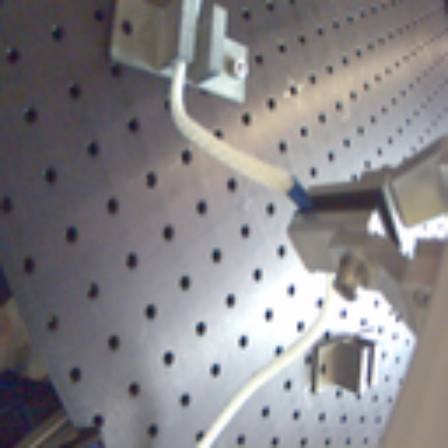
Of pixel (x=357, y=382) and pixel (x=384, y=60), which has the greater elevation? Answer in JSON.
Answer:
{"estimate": "pixel (x=357, y=382)"}
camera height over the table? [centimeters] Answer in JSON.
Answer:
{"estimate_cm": 18.5}
